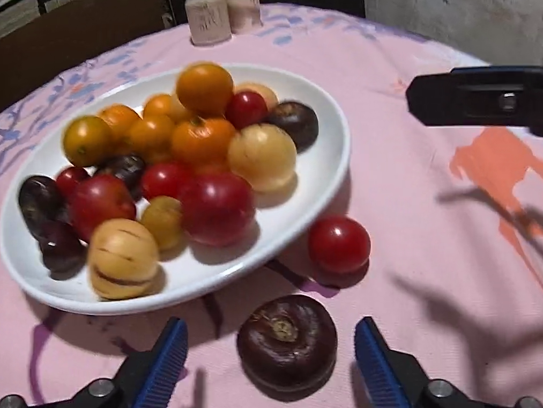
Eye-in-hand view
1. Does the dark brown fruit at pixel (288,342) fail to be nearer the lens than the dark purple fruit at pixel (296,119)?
no
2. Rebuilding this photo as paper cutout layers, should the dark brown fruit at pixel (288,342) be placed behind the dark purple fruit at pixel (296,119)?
no
